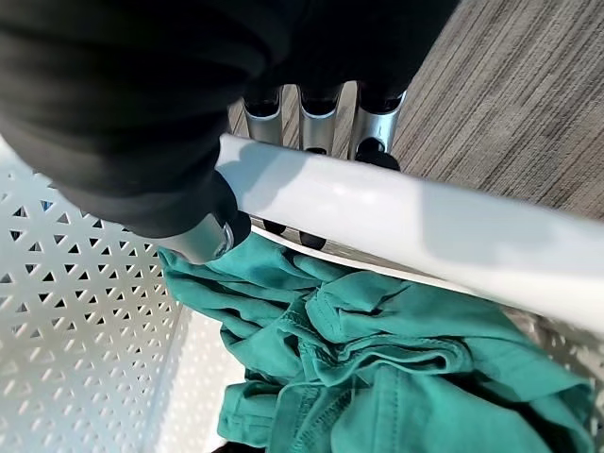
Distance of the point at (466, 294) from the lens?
roughly 0.124 m
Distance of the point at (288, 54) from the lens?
roughly 0.069 m
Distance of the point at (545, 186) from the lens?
roughly 0.568 m
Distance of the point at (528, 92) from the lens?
roughly 0.581 m
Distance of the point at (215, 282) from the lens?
roughly 0.185 m
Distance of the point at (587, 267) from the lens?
roughly 0.076 m
